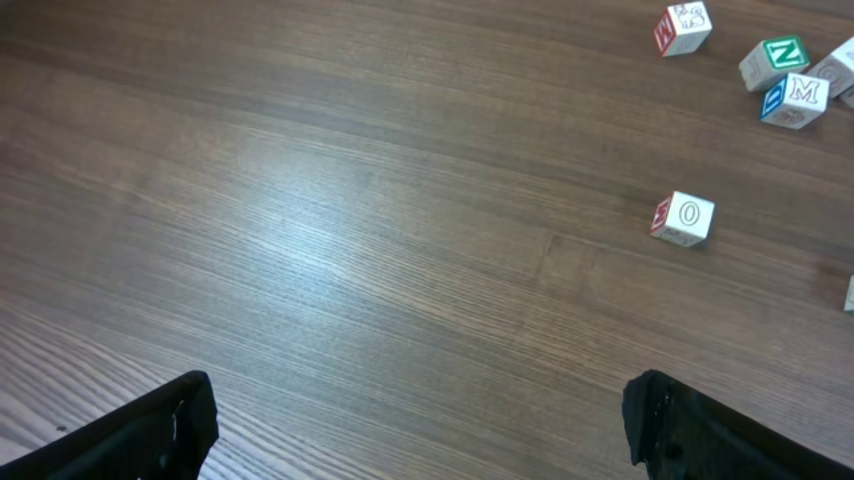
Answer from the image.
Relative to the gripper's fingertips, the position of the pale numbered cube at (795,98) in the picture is higher.
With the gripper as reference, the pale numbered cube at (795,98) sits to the right.
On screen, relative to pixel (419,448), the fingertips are higher.
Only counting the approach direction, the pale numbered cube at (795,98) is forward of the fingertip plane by 29 centimeters.
